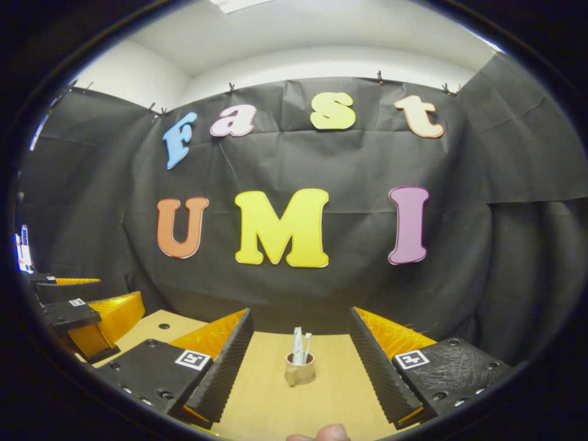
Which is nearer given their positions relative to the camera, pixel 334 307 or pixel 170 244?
pixel 334 307

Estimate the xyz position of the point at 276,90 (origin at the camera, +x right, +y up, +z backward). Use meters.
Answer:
(-0.098, 0.750, -0.786)

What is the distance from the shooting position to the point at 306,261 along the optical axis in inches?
26.33

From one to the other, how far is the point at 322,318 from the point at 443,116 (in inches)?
46.32

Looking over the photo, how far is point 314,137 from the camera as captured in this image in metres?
0.737

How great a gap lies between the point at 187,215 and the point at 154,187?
0.324m

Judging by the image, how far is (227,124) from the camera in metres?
0.800

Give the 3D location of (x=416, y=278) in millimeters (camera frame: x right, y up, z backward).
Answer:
(448, -243, -591)

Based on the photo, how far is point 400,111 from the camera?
2.233 feet

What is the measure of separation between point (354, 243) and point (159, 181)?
3.258 ft

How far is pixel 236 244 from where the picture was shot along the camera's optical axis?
2.387 feet

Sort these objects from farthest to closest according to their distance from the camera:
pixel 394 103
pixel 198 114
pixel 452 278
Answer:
1. pixel 198 114
2. pixel 394 103
3. pixel 452 278

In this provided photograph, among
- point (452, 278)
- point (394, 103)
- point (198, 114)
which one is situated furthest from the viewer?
point (198, 114)

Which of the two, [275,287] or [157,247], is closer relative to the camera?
[275,287]

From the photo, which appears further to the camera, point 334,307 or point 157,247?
point 157,247

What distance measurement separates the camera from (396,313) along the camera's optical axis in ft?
1.981

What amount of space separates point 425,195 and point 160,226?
3.826 ft

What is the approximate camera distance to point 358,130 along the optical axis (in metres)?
0.714

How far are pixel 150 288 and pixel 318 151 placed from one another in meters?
1.095

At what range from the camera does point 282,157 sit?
746 mm

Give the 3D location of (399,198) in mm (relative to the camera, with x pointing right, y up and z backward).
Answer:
(372, 92, -618)

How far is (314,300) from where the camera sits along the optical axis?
644 mm

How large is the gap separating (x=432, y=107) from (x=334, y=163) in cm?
65.8
